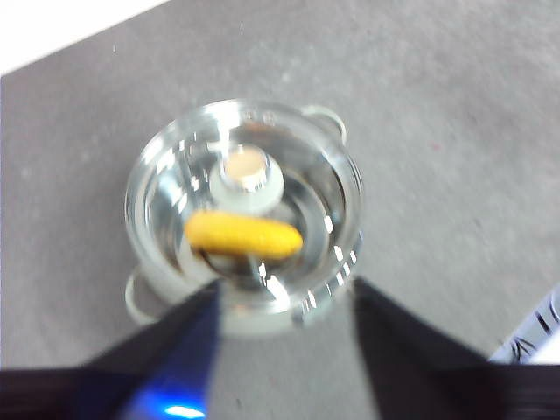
The straight-line distance between the yellow corn at (245, 234) and the lid at (165, 174) is 0.109 meters.
